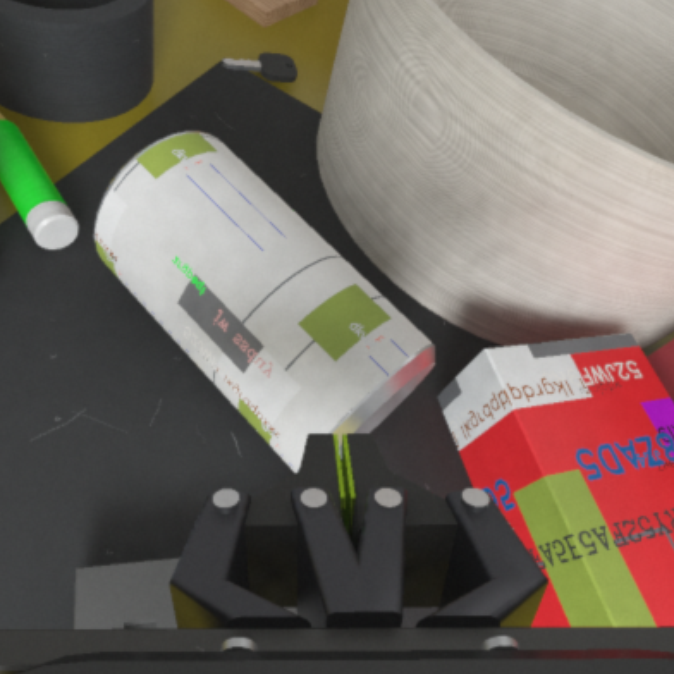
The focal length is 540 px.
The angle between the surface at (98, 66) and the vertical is 0°.
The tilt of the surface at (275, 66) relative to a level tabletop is 1°.
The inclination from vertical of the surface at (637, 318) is 3°.
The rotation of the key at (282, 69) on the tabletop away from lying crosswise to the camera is 16°.
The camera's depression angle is 52°.
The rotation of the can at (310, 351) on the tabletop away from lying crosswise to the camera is 44°.
